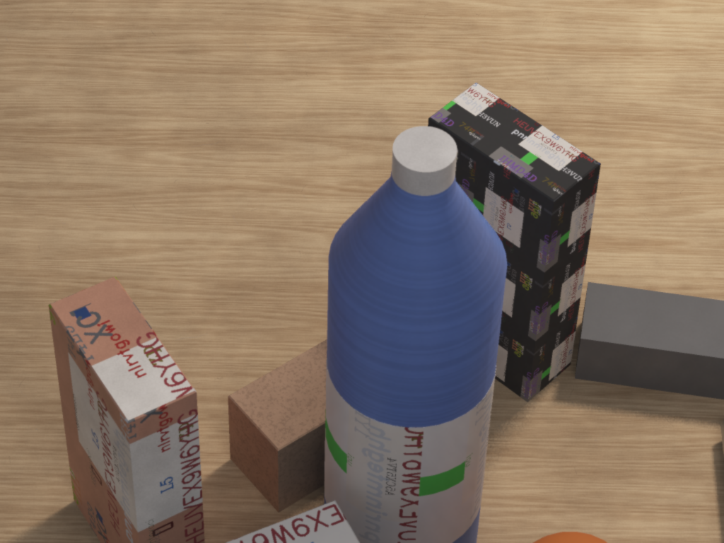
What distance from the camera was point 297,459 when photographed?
1235 mm

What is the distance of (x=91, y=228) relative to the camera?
140.2 cm

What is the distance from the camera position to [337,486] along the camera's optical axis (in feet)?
3.877

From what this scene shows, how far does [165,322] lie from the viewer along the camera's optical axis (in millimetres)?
1352

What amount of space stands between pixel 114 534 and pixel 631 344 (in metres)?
0.327

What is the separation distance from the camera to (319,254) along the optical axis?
1.392 meters

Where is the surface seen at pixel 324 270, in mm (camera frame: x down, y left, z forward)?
(-1, 23, 1383)

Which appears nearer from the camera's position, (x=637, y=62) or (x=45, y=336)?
(x=45, y=336)

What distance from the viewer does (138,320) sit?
3.690 feet

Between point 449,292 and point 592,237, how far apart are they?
377 mm

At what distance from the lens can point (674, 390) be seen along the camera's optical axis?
1.324 meters

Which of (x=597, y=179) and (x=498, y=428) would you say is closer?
(x=597, y=179)

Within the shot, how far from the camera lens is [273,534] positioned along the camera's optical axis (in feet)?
3.760

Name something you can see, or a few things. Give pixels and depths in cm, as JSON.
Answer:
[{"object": "box", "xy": [531, 226], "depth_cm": 121.2}]

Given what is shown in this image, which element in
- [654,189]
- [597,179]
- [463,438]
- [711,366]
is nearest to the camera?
[463,438]

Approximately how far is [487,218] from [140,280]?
25.3cm

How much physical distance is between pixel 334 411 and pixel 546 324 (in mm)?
185

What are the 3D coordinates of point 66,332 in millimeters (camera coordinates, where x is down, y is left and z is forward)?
(31, 151, 1121)
